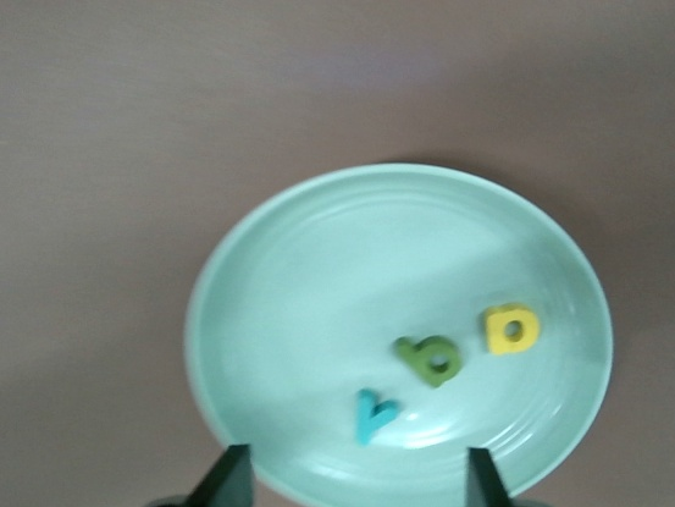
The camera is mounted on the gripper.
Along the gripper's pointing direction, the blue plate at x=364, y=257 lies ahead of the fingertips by 6.7 cm.
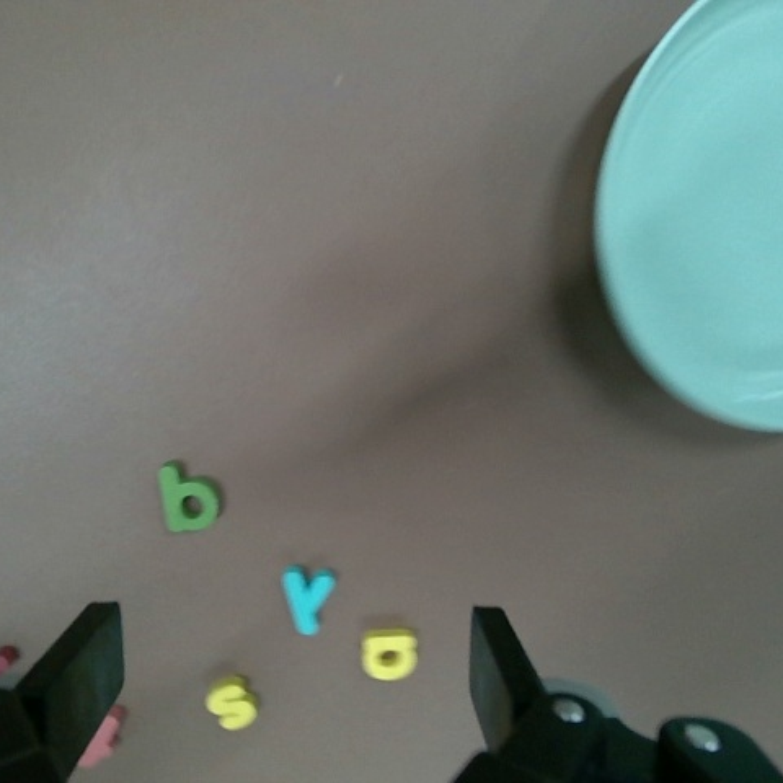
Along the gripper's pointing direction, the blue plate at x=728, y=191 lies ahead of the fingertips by 12.7 cm.
